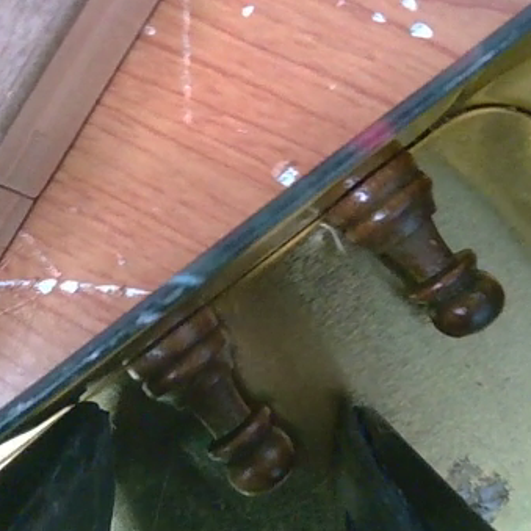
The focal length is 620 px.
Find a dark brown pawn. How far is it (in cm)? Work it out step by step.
Position in the image: (187, 373)
Opposite edges: (166, 336), (281, 481)
Size in pixels = √((281 - 166)² + (481 - 336)²) = 185 px
True size ≈ 3.0 cm
Depth = focal length × true size / size in pixels = 620 × 3.0 / 185 = 10.1 cm
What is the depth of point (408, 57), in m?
0.11
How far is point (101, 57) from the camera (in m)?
0.10
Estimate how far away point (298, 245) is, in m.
0.10
